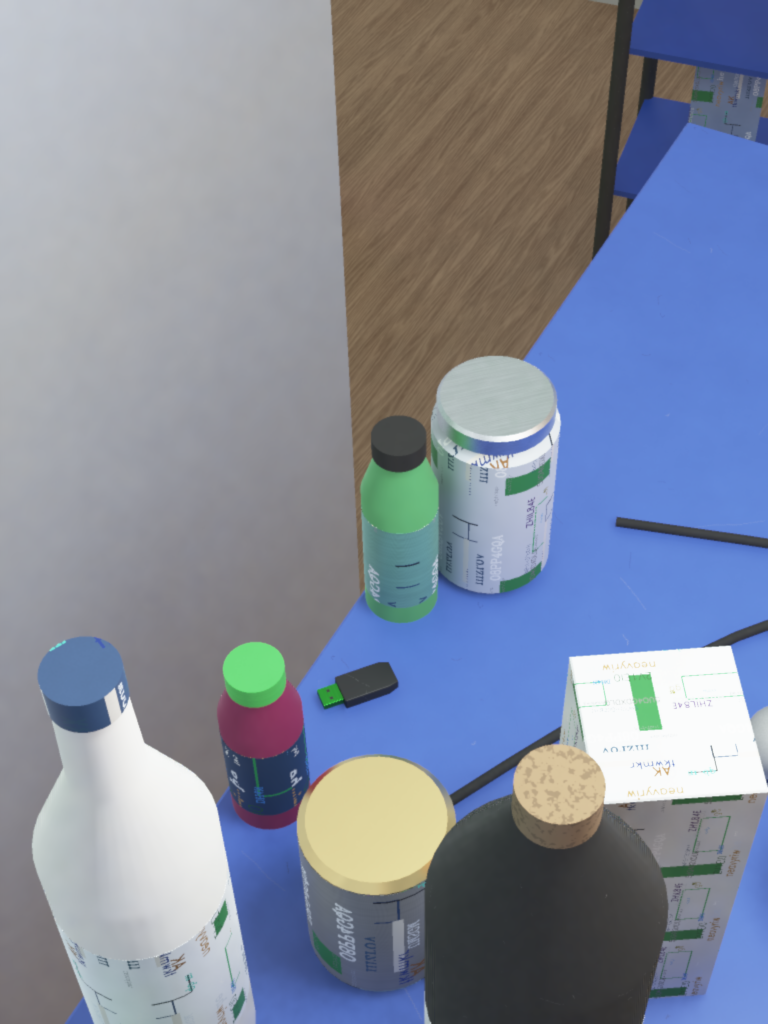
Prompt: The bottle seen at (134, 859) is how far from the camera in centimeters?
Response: 62 cm.

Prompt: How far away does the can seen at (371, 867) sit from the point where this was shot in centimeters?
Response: 73 cm.

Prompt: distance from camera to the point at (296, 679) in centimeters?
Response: 191 cm.

